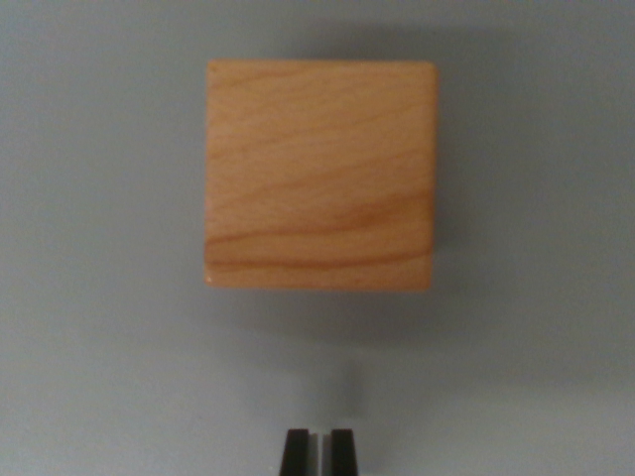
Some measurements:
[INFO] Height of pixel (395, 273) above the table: 4.3 cm.
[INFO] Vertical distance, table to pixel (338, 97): 4.4 cm.
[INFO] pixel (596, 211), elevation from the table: 0.0 cm.
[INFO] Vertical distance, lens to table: 16.0 cm.
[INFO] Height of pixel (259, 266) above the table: 4.3 cm.
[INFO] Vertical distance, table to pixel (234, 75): 4.4 cm.
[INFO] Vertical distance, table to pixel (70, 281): 0.0 cm.
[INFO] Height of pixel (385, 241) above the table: 4.3 cm.
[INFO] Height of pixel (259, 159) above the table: 4.4 cm.
